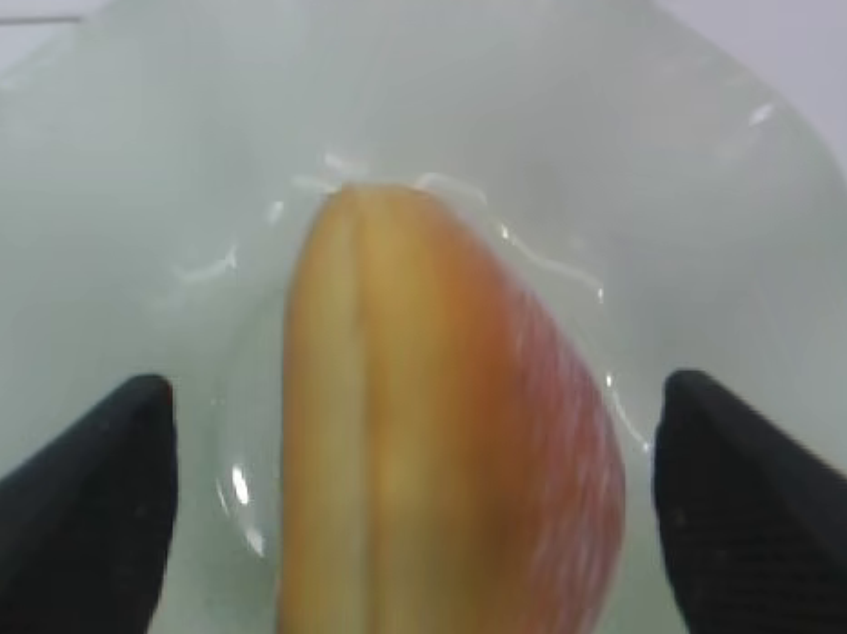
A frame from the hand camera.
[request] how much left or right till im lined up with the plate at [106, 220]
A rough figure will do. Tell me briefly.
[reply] Best guess: 76 millimeters to the left.
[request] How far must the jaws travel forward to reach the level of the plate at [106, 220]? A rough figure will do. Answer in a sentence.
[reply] That'd be 104 millimeters.
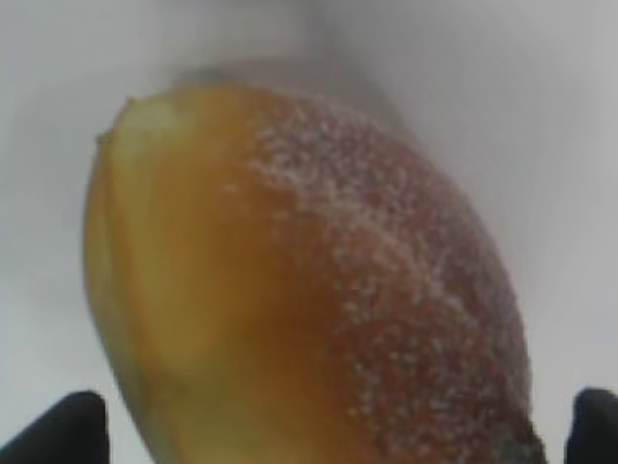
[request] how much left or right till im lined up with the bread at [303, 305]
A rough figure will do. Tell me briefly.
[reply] Best guess: 5 millimeters to the left.
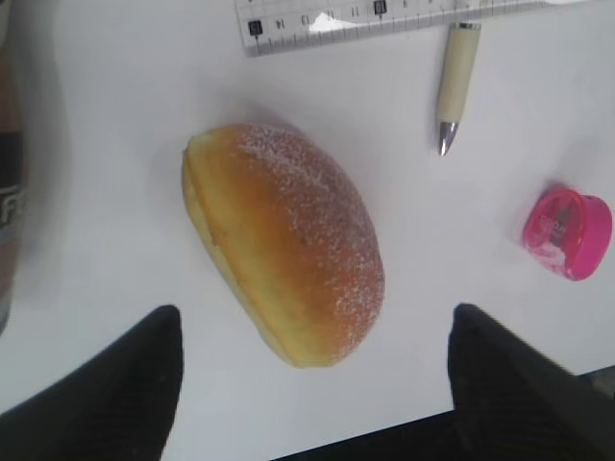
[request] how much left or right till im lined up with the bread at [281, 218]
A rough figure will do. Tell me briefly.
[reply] Best guess: 12 millimeters to the left.
